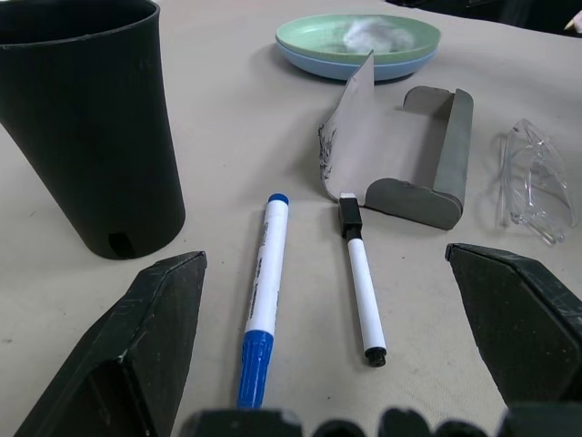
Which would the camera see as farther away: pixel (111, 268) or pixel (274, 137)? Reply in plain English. It's pixel (274, 137).
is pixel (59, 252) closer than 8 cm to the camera No
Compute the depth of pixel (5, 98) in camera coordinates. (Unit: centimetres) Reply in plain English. Maybe 11.3 cm.
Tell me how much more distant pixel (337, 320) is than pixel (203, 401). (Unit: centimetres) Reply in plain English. Around 2.6 cm deeper.
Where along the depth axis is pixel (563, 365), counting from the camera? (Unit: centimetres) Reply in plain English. Maybe 6.1 cm.
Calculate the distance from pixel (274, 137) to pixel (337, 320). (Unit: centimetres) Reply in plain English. Straight line: 15.6 cm.
